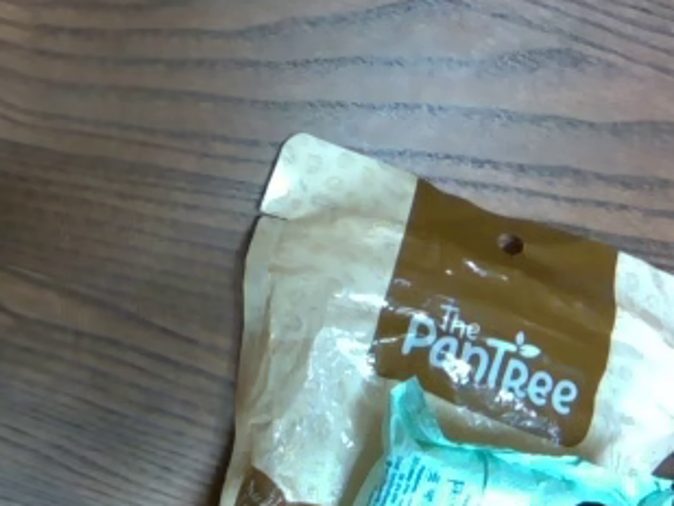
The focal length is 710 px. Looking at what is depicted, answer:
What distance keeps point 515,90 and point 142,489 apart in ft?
0.59

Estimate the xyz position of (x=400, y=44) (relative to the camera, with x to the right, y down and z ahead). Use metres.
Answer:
(0.018, -0.063, 0.227)

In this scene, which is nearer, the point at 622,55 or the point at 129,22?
the point at 129,22

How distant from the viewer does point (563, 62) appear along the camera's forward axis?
0.779 ft

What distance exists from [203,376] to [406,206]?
85 mm

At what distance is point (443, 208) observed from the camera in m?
0.23

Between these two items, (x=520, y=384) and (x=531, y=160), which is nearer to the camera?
(x=520, y=384)

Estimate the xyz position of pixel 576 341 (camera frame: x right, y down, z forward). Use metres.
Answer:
(0.070, 0.027, 0.227)

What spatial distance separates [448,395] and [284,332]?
5.1cm

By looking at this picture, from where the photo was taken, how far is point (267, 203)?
0.738 ft

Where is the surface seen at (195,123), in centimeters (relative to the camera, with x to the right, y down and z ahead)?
(-4.5, -4.0, 22.0)

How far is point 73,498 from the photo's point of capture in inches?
9.09

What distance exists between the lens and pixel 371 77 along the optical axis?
0.23 meters

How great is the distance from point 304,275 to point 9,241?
0.10 m

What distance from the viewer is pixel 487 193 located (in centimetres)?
23.9

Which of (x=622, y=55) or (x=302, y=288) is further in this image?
(x=622, y=55)

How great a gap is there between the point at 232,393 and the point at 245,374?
0.02 m

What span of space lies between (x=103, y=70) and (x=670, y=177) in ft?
0.60

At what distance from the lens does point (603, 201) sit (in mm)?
247

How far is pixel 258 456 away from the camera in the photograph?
0.689 ft

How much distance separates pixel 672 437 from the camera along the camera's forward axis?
24.2 cm
